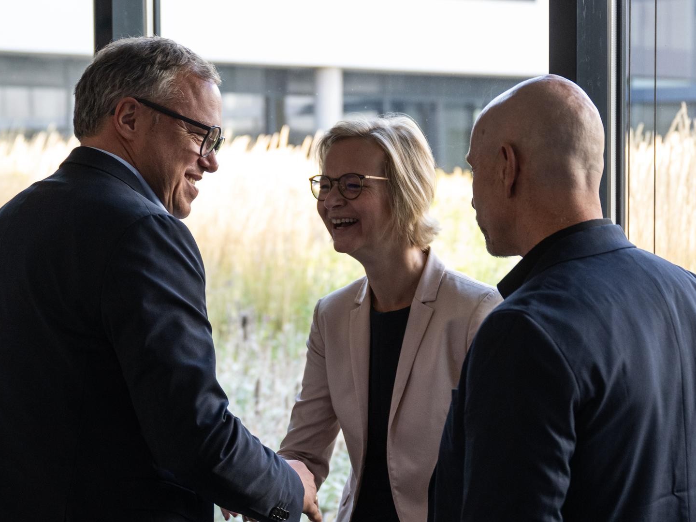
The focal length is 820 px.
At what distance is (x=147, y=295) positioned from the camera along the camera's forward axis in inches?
60.1

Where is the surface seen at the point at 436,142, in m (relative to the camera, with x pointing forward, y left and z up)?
(2.69, -0.29, 0.39)

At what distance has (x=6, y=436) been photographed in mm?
1594

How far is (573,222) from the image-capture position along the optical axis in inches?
50.8

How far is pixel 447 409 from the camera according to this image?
6.73 ft

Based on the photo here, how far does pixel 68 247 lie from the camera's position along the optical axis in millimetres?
1569

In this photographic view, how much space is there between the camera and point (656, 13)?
214 cm

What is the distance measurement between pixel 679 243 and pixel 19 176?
9.27ft

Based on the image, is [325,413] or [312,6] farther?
[312,6]

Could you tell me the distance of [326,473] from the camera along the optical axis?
2.32 meters

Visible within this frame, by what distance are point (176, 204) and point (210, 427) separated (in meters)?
0.59

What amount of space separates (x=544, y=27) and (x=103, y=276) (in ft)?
4.69

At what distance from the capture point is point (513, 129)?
1.34 metres

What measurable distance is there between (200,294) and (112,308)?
7.2 inches

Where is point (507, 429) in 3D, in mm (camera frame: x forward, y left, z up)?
(1108, -215, -227)

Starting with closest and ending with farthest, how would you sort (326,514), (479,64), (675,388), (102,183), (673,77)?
(675,388) → (102,183) → (673,77) → (479,64) → (326,514)

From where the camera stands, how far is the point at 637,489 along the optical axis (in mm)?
1174

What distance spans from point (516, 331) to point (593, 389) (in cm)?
13

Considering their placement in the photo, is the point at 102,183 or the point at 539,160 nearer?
the point at 539,160

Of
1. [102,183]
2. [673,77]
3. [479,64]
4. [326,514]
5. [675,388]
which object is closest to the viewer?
[675,388]

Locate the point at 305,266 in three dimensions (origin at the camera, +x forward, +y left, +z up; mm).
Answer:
(3241, 167, -20)

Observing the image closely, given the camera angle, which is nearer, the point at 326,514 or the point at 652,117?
the point at 652,117

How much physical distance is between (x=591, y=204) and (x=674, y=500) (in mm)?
467
